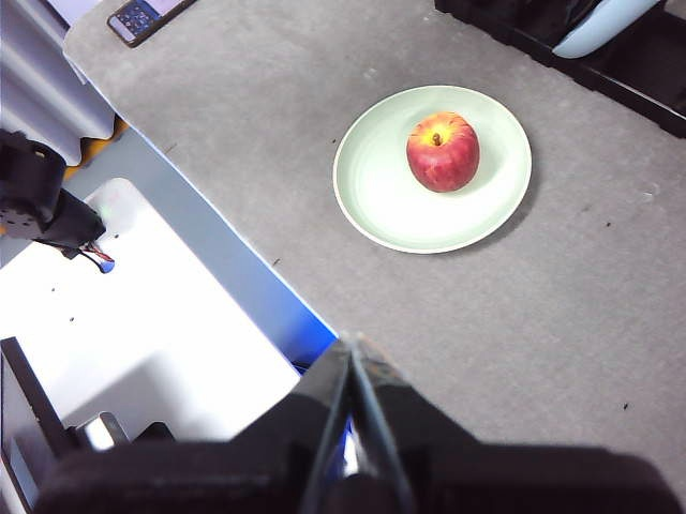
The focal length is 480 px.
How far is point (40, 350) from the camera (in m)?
0.52
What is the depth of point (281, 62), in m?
0.62
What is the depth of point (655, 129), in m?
0.48
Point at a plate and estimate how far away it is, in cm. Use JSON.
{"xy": [375, 182], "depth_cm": 52.7}
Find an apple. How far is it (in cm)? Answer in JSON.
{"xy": [442, 150], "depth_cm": 44.7}
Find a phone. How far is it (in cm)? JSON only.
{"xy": [143, 16], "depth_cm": 69.6}
